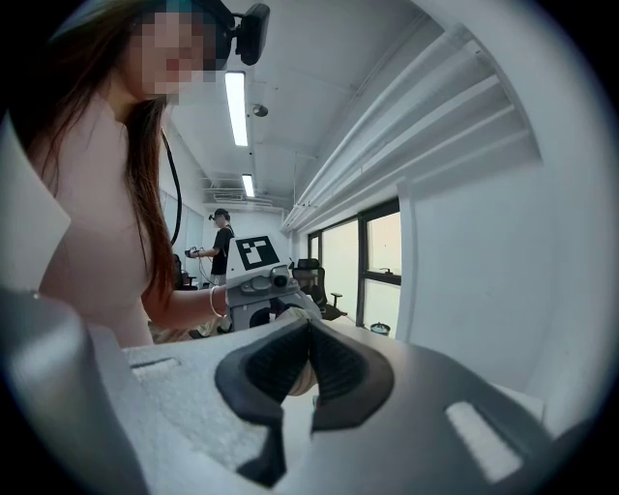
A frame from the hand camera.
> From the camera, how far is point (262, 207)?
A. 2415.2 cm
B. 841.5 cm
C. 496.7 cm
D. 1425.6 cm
C. 496.7 cm
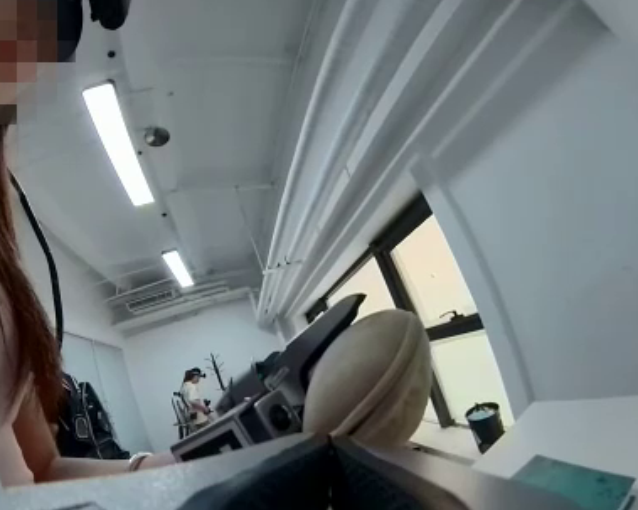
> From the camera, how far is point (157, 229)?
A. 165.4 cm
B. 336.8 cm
B. 336.8 cm
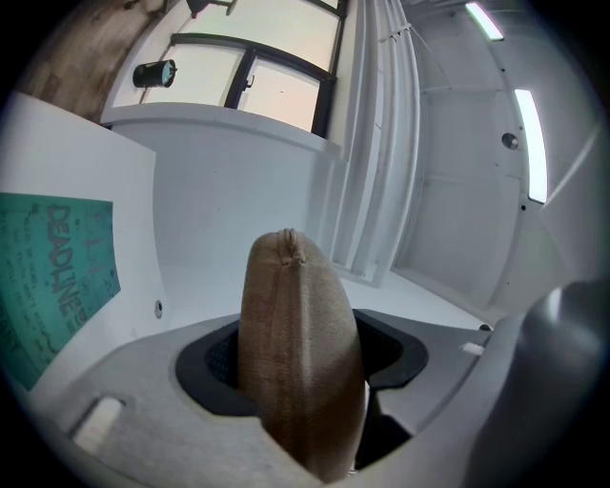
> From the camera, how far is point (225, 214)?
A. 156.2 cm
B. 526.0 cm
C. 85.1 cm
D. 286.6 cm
C. 85.1 cm
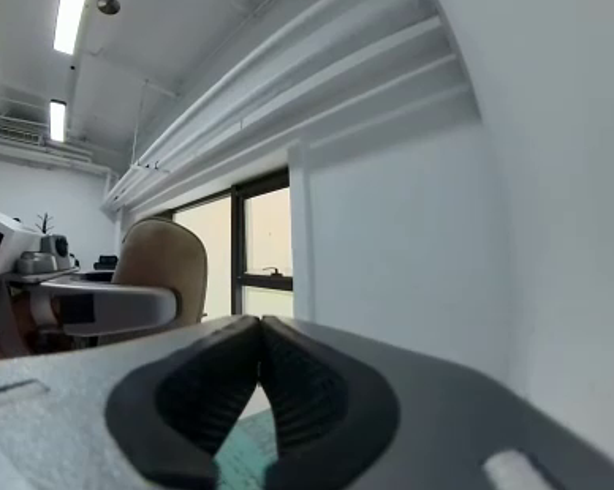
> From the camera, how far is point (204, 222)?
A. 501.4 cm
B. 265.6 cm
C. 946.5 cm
B. 265.6 cm
